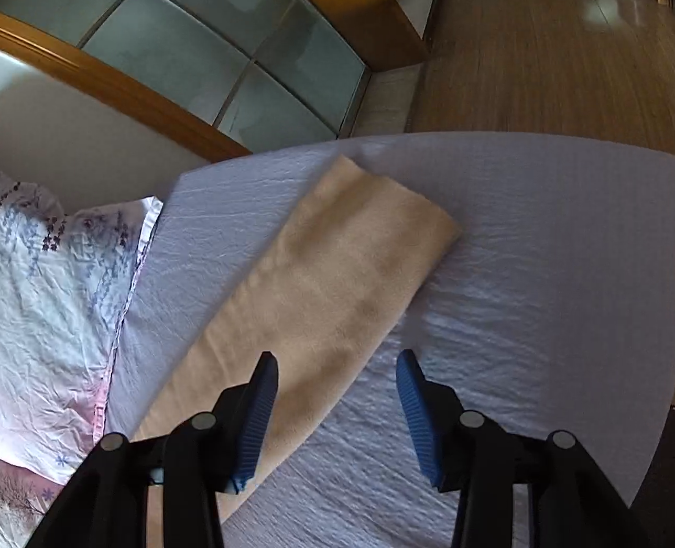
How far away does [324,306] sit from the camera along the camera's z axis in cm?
19.0

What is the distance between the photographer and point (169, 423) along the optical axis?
26.5 centimetres

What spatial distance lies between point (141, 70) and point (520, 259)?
1111 millimetres

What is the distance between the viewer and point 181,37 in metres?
0.774

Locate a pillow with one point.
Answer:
[25, 280]

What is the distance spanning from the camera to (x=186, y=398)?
25.7 cm

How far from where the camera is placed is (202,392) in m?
0.243

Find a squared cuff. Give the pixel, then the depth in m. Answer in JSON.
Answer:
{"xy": [392, 191], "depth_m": 0.189}

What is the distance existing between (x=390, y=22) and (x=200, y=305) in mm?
1504

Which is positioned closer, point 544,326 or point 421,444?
point 421,444

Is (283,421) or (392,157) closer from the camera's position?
(283,421)

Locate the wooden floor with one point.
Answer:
(575,44)

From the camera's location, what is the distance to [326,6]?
1.102m

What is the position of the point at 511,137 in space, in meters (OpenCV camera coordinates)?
(0.101, -0.080, 0.156)

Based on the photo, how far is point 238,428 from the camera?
76 mm

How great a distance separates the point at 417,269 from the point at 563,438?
0.115 m

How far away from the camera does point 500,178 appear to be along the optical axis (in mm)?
153

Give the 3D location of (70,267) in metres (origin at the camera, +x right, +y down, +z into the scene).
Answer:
(-0.302, -0.009, 0.272)

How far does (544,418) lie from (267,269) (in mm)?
203

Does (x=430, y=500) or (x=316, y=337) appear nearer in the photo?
(x=430, y=500)
